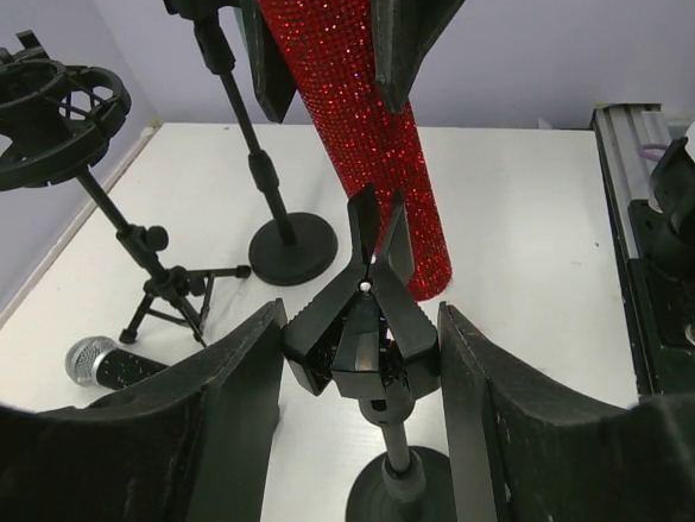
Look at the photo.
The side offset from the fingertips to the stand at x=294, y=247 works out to 10 cm to the left.
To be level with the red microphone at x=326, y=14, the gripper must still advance 6 cm.
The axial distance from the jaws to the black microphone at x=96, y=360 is 13 cm.
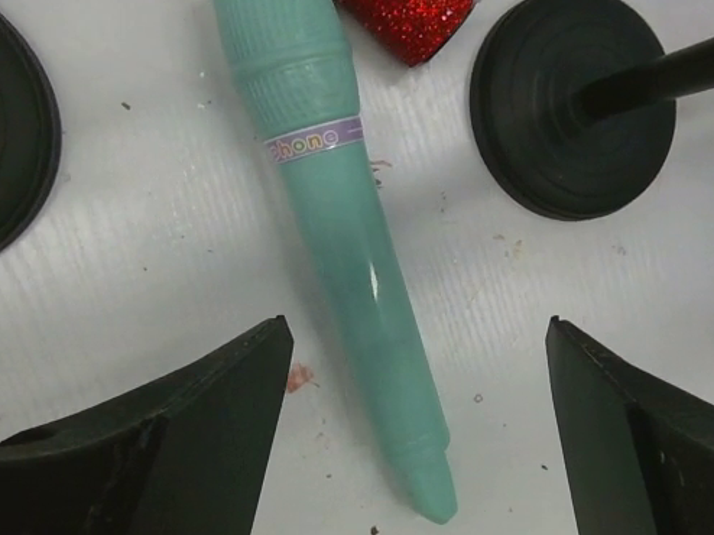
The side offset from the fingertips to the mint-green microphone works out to 5 cm to the left.
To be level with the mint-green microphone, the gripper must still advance 10 cm.
